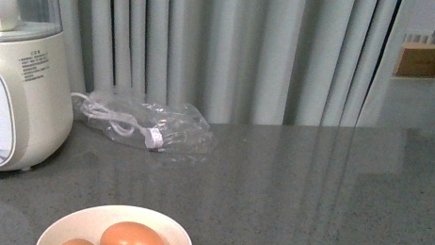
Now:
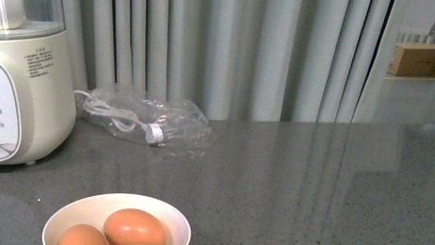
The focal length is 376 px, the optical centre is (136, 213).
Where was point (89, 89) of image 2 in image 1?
[87, 92]
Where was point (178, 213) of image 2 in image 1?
[178, 226]
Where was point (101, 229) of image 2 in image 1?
[97, 244]
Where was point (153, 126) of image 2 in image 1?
[152, 131]
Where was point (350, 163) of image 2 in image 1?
[356, 170]
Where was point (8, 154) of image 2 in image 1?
[2, 160]
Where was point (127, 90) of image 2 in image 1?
[126, 93]
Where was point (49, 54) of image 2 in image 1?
[44, 56]
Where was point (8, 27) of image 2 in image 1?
[2, 29]
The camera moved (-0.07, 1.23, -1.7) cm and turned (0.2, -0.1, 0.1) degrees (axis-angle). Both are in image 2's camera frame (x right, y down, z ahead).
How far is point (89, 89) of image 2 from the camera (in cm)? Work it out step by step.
Same point in image 1: (87, 92)
Lens distortion: small
Corrected for the turn = (87, 92) rotated by (-0.2, 0.1, -0.1) degrees = (88, 94)
Parallax in y = 94 - 89 = 5 px, too small to triangulate
Depth ≈ 72.5 cm
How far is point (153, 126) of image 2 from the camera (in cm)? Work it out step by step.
Same point in image 1: (152, 131)
Lens distortion: small
Corrected for the turn = (152, 131) rotated by (-0.2, 0.1, -0.1) degrees = (153, 132)
Parallax in y = 132 - 126 = 6 px, too small to triangulate
Depth ≈ 58.9 cm
